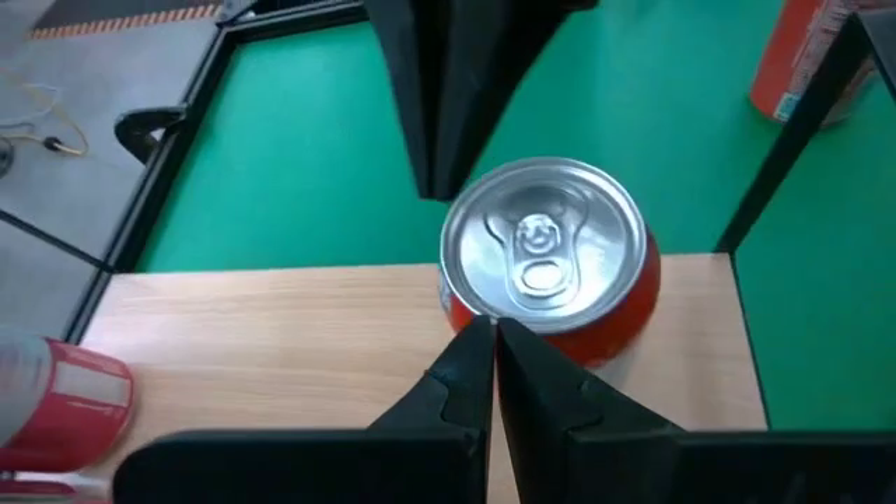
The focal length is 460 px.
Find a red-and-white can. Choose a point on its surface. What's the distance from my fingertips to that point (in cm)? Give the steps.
Where the fingertips would meet: at (494, 335), depth ≈ 11.0 cm
Red-and-white can: at (66, 385), depth ≈ 23.0 cm
Ahead = object depth − fingertip depth = 23.0 − 11.0 = 12.0 cm
Right of the fingertips ≈ -20.8 cm
Down from the fingertips ≈ 4.7 cm
Straight-line distance = √(ahead² + right² + down²) = √(12.0² + (-20.8)² + 4.7²) = 24.5 cm
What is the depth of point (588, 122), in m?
0.346
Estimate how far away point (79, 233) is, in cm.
176.7
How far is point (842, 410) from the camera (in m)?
0.219
